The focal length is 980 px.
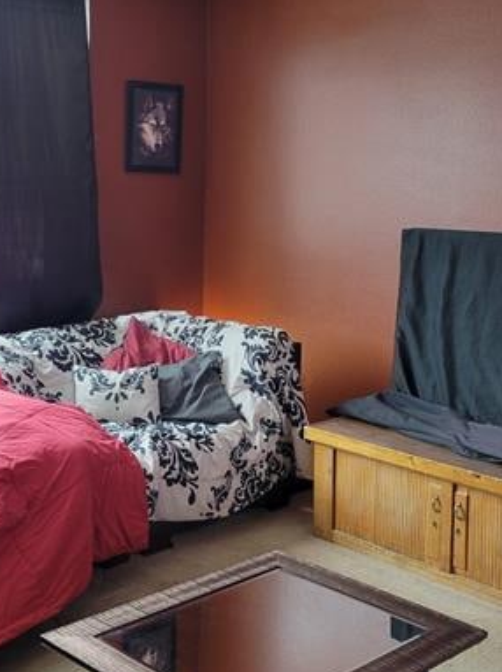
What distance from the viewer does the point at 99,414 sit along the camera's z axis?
152 inches

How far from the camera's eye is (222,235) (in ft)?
16.4

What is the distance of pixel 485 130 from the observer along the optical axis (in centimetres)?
390

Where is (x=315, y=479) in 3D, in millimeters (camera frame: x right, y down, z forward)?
(243, 550, 3826)

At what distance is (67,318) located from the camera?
441 centimetres

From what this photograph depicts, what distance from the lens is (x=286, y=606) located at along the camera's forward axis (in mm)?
2462

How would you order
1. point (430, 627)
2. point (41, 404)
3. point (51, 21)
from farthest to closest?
1. point (51, 21)
2. point (41, 404)
3. point (430, 627)

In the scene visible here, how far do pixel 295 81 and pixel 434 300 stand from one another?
4.31ft

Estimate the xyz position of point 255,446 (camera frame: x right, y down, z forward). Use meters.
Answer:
(0.01, 0.43, 3.86)

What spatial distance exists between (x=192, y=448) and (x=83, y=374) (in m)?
0.62

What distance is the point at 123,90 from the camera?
14.9 feet

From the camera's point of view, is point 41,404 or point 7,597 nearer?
point 7,597

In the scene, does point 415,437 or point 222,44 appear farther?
point 222,44

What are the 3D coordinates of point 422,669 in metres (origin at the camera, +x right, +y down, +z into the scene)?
(0.36, 0.70, 2.13)

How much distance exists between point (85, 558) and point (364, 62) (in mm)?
2483

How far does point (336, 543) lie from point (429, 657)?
5.24ft

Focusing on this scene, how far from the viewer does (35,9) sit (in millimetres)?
4119

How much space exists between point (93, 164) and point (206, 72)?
0.90 m

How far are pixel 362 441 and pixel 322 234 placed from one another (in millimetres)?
1249

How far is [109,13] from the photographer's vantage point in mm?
4461

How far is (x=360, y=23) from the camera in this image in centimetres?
425

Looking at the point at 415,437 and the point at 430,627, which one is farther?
the point at 415,437

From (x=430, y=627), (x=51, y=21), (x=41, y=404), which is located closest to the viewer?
(x=430, y=627)
